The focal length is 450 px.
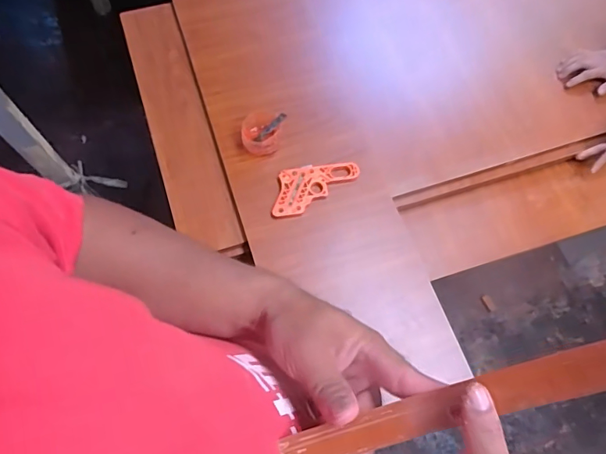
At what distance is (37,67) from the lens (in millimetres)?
1799

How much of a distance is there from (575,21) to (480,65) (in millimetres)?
250

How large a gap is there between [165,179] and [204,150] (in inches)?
3.82

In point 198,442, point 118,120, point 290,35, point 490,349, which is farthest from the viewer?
point 118,120

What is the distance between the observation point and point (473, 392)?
23.7 centimetres

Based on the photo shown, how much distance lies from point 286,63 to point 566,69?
2.094 ft

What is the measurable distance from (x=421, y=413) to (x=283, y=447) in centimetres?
8.7

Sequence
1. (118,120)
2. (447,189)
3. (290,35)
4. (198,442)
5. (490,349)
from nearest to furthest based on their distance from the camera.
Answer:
(198,442) < (447,189) < (290,35) < (490,349) < (118,120)

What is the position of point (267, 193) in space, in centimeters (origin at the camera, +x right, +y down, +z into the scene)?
(-6.9, -6.6, 87.3)

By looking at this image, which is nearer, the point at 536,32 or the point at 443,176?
the point at 443,176

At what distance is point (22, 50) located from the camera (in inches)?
70.71

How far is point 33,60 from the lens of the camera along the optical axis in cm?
181.1

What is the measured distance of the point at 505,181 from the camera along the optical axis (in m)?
0.994

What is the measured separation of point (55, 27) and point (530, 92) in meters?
1.757

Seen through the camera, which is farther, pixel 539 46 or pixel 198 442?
pixel 539 46

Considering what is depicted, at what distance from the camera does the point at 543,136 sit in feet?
3.200

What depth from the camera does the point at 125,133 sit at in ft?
5.612

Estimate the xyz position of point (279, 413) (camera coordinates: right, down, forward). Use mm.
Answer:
(-15, 122, 295)

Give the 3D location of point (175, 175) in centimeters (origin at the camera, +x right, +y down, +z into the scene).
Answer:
(-26.1, -10.5, 92.3)

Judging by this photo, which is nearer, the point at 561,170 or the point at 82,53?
the point at 561,170

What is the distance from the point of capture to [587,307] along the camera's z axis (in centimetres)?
146.5

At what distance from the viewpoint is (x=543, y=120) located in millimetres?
1000

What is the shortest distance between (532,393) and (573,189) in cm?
90.4
